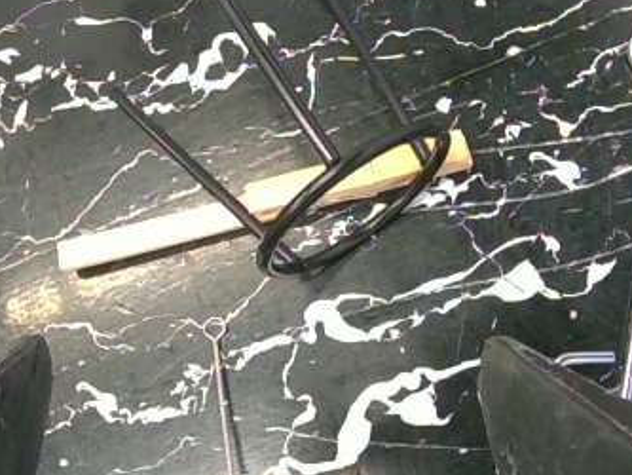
The spot at pixel (501, 156) lies at roughly 30.5 cm from the camera.
The photo places the spot at pixel (37, 206) at a depth of 33.3 cm.
The spot at pixel (613, 255) is at a depth of 28.9 cm.
The camera is separated from the spot at pixel (503, 71) by 31.3 cm.
Along the camera's viewing axis, the spot at pixel (353, 287) is 30.2 cm out.
